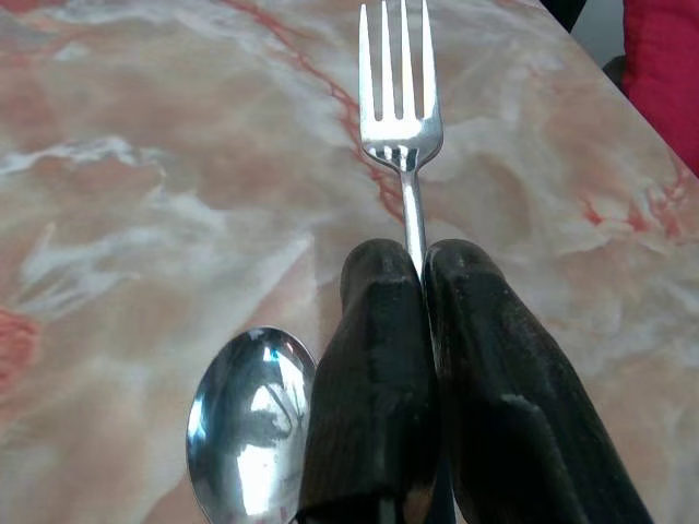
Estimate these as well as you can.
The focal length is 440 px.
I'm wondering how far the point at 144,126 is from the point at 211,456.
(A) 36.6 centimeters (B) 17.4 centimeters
B
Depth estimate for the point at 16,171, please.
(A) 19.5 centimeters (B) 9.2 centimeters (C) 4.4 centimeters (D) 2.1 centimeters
A
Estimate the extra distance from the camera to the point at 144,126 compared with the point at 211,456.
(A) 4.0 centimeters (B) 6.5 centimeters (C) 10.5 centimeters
C
